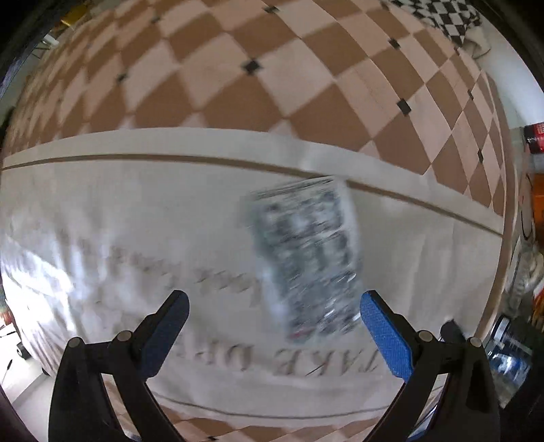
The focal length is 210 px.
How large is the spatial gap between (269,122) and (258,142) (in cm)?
1.8

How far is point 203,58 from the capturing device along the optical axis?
126 mm

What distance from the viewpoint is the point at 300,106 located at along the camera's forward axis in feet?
0.45

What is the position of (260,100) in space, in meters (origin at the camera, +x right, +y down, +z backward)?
(-0.010, -0.098, -0.135)

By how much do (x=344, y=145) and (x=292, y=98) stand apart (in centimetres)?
5.4

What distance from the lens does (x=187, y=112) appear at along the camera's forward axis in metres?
0.13

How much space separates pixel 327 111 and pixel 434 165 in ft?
0.37

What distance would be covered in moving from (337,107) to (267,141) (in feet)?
0.21

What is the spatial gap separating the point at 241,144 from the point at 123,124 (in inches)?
4.45

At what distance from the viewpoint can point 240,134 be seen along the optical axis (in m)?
0.14

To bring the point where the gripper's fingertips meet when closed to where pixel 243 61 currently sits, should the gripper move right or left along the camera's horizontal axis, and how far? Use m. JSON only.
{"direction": "left", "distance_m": 0.024}

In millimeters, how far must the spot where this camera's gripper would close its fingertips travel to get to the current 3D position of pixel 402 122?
174

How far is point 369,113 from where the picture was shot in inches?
5.48

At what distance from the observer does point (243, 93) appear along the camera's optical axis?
0.13m

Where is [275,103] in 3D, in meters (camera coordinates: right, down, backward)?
(0.001, -0.095, -0.136)

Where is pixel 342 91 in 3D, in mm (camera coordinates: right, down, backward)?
(56, -114, -136)

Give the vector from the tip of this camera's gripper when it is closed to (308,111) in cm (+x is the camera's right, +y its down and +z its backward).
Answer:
(2.6, -12.5, -0.7)

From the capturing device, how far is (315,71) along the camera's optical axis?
0.436ft

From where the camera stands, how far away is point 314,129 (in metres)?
0.14

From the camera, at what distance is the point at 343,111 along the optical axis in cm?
13.8

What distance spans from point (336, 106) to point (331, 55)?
0.06m
